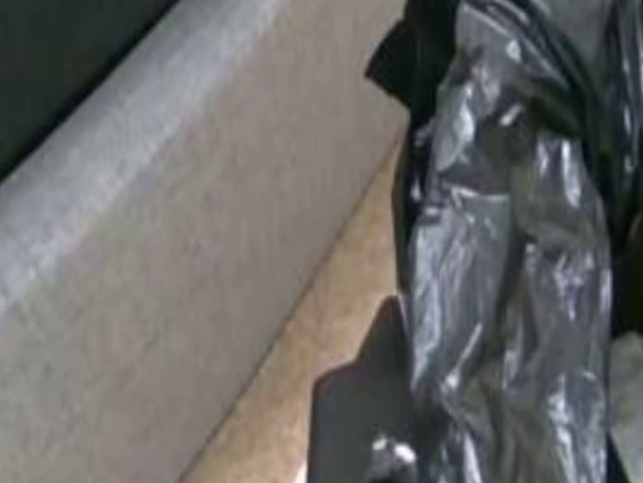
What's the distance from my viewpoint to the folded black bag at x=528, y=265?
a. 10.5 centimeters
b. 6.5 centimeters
a

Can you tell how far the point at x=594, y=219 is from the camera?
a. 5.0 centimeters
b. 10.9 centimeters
b

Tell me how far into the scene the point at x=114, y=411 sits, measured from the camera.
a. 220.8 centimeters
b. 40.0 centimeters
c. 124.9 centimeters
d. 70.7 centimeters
b

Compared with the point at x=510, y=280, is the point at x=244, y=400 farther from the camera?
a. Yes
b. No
a

